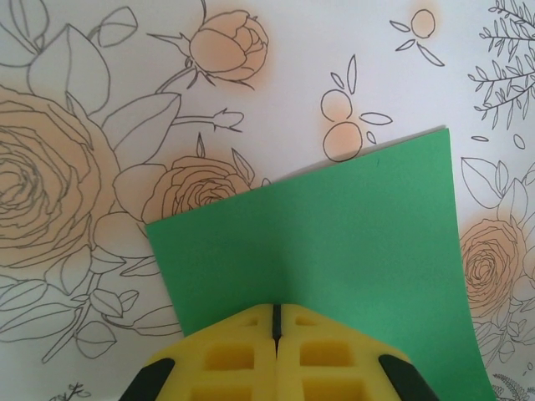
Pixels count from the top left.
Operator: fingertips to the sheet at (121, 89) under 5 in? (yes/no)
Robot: Yes
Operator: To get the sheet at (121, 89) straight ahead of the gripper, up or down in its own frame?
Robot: Up
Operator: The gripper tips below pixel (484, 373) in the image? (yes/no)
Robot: No
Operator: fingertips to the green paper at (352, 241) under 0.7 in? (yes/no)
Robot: No
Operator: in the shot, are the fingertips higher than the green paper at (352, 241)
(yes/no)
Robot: No
